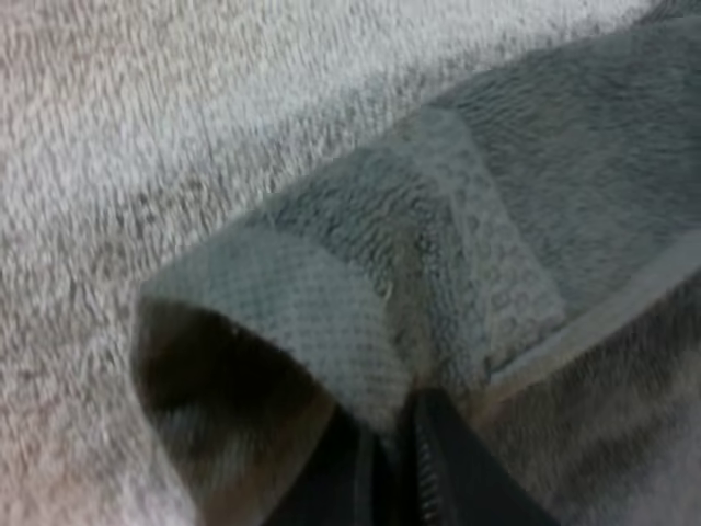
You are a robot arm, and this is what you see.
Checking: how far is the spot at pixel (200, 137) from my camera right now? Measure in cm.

About 17.6 cm.

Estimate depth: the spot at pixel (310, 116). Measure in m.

About 0.185 m.

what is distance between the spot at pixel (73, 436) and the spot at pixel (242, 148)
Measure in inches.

About 3.4 in.

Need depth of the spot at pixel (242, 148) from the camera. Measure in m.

About 0.180 m.

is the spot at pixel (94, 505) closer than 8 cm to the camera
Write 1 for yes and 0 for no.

0

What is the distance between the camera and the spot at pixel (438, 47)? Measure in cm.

About 19.5 cm.

